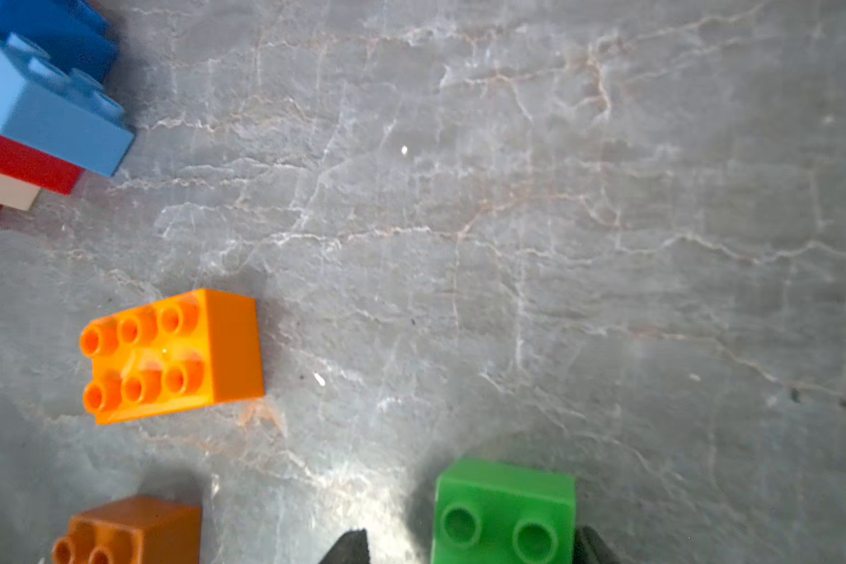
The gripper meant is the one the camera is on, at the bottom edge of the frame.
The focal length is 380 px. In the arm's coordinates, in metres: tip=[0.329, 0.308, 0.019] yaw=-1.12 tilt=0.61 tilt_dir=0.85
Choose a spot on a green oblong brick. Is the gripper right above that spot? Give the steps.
Green oblong brick: pixel (501, 557)
Where the gripper would land: (469, 549)
Gap right in the picture ≈ 0.011 m
Gap up in the picture ≈ 0.005 m (as if seen from straight overhead; perspective puts the point's pixel below the landing spot)
Picture right, in the arm's axes = (cos(yaw), sin(yaw)) = (cos(-1.12), sin(-1.12)) = (0.436, -0.900)
Picture up, in the arm's axes = (-sin(yaw), cos(yaw)) = (0.900, 0.436)
Move = gap right * picture right + gap up * picture up = 0.011 * (0.436, -0.900) + 0.005 * (0.900, 0.436) = (0.009, -0.008) m
Target = tip + move = (0.329, 0.308) + (0.009, -0.008) = (0.338, 0.300) m
Length of the move = sqrt(0.009^2 + (-0.008)^2) = 0.012 m
Lined up (within 0.02 m)? 0.012 < 0.02, so yes
